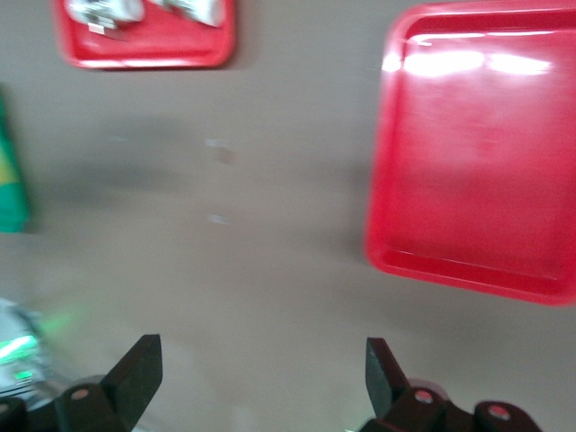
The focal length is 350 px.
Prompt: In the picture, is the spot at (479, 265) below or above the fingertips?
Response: above

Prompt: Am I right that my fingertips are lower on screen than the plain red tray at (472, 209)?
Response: yes

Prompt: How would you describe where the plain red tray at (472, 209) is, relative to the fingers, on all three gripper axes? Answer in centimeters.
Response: 25.1 to the right, 3.7 up, 29.1 forward

